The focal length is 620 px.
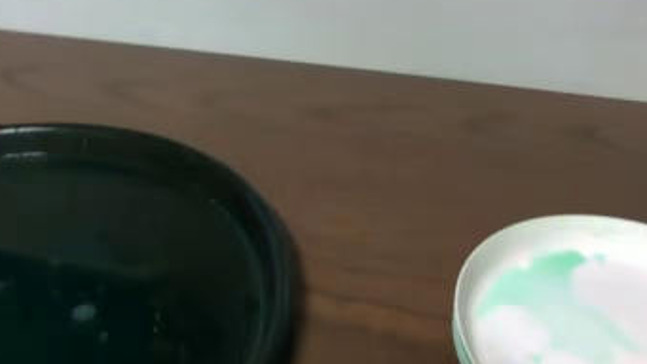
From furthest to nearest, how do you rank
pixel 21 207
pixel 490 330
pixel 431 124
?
pixel 431 124 → pixel 21 207 → pixel 490 330

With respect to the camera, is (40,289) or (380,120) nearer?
(40,289)

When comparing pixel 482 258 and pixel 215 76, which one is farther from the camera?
pixel 215 76

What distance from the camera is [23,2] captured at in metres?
0.66

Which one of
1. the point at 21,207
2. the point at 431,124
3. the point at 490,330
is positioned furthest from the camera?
the point at 431,124

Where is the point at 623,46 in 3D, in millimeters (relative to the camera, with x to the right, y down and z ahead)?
(260, -117, 528)

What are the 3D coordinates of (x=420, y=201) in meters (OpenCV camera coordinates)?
(0.067, 0.014, 0.425)

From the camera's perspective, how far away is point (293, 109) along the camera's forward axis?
0.54 m

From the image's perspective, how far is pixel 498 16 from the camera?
540 millimetres

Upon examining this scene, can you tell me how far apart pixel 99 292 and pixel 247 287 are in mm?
81

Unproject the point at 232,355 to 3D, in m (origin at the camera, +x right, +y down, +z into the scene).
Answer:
(-0.045, 0.087, 0.304)

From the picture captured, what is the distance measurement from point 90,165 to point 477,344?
29.5cm

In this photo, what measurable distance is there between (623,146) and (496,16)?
0.16 metres

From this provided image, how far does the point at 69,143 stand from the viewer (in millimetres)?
448

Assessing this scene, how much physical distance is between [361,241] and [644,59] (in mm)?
325

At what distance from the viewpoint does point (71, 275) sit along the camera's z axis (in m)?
0.35

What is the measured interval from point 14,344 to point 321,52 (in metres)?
0.39

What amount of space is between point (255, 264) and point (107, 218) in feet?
0.35

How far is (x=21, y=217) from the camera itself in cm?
39.5

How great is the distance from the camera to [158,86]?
0.57m

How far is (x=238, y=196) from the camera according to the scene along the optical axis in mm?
396

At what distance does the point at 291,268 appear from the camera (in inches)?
14.44
